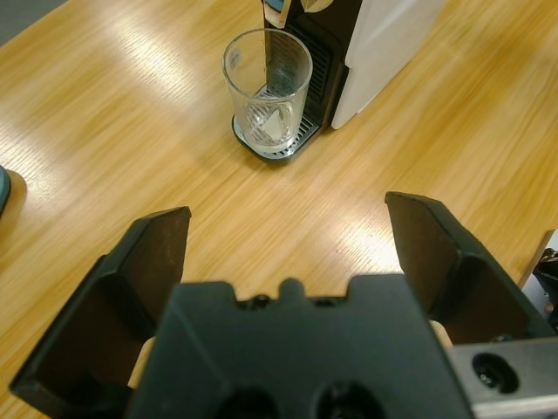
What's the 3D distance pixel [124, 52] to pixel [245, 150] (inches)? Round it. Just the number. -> 8
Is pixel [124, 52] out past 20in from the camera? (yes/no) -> no
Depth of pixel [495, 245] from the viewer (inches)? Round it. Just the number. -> 12
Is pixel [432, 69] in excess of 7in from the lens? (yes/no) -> yes
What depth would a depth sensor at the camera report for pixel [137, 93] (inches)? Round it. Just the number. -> 13
